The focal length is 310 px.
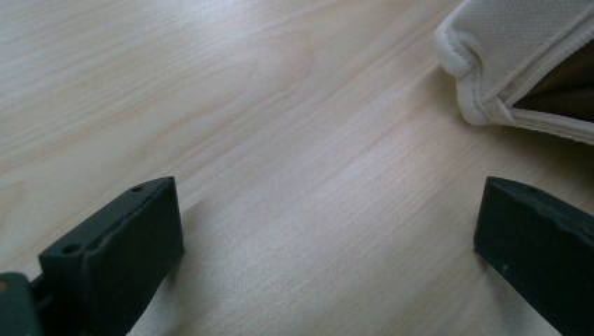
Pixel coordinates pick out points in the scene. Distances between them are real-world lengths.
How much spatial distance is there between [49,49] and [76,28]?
0.054ft

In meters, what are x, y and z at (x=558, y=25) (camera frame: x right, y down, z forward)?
(0.074, -0.040, 0.086)

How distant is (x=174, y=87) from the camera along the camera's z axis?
0.131m

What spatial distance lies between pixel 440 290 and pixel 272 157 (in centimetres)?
7.2

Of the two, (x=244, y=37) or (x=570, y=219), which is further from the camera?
(x=244, y=37)

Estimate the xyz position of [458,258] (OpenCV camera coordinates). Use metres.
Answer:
(0.053, 0.029, 0.099)

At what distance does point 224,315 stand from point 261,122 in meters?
0.071

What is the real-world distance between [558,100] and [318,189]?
0.082 metres

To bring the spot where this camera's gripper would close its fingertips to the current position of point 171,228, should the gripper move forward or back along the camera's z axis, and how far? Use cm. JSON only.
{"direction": "back", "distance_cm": 3.4}

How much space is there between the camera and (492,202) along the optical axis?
0.081 meters

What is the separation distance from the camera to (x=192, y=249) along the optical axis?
100 mm

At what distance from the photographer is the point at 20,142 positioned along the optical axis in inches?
4.68

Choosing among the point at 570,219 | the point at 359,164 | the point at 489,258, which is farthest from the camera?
the point at 359,164

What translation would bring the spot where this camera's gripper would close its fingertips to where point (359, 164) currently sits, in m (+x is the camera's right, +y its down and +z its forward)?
(0.014, -0.009, 0.001)

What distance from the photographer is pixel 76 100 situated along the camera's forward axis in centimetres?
12.8

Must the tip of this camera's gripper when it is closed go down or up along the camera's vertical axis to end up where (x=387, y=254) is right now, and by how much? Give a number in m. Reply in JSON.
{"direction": "down", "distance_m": 0.021}

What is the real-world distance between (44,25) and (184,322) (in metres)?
0.159

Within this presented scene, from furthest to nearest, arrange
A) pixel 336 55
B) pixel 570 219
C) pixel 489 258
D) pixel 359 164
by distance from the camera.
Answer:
pixel 336 55, pixel 359 164, pixel 489 258, pixel 570 219

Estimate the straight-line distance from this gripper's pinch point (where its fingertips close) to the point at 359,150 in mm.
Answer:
20

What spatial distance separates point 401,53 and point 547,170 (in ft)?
0.247

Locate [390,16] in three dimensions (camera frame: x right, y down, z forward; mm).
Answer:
(47, -76, 152)

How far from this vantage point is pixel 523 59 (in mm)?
96

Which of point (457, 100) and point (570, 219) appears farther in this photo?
point (457, 100)

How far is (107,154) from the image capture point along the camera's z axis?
11.6 centimetres

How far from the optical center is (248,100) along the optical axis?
0.128m

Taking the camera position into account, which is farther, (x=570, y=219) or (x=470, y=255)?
(x=470, y=255)

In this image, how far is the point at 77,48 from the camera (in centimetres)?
14.2
